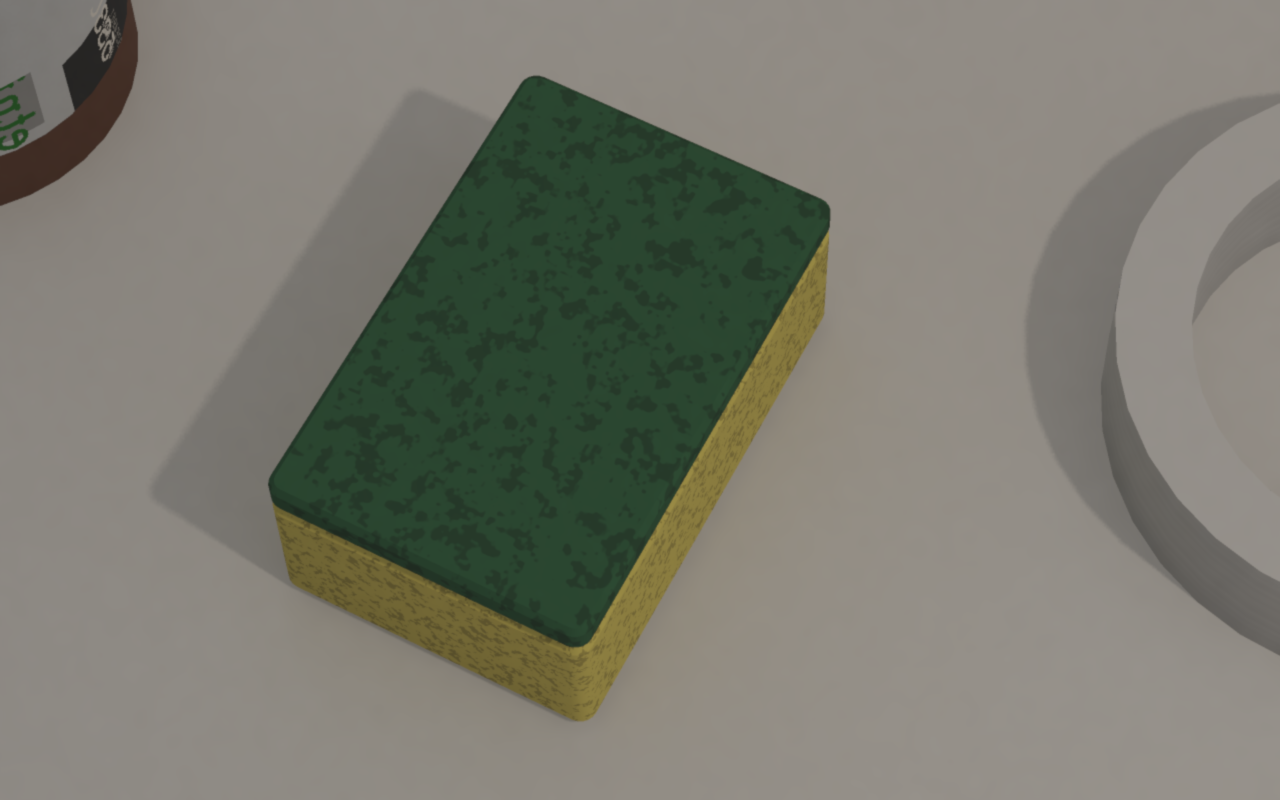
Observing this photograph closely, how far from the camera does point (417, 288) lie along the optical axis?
1.937ft

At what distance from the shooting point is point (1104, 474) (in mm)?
613

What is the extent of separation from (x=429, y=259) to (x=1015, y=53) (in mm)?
123

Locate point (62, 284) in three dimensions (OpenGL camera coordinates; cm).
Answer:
(-9.9, 2.0, -63.3)

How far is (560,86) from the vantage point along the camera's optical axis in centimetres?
60.8

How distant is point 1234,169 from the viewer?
0.61m

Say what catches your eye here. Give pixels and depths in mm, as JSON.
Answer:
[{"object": "sponge", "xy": [553, 395], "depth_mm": 581}]

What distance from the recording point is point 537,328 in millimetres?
587

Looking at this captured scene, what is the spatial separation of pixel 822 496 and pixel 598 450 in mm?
52

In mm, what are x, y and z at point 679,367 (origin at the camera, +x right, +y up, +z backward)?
(6, 5, -583)

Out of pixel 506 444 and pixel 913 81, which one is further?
pixel 913 81

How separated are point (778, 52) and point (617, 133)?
0.197ft

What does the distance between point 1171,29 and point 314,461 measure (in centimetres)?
18.1

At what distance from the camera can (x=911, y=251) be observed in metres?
0.63

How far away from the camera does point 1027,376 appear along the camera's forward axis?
622 millimetres

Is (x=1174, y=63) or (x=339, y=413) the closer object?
(x=339, y=413)

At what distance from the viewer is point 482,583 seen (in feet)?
1.86
